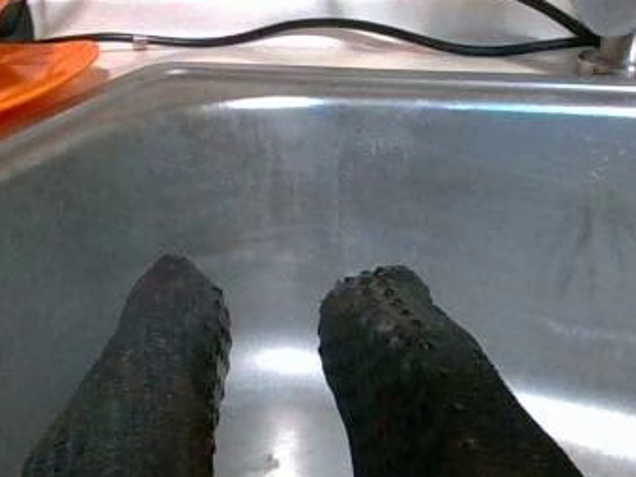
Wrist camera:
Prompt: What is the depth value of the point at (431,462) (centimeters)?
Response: 7.0 cm

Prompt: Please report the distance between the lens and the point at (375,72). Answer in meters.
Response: 0.401 m

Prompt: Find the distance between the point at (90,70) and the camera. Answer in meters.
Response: 0.435 m

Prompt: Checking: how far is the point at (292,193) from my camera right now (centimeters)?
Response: 39.9 cm

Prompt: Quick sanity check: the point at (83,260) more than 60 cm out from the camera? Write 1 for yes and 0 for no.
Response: 0

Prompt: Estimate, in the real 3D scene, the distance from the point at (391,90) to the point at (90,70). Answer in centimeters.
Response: 18.3 cm

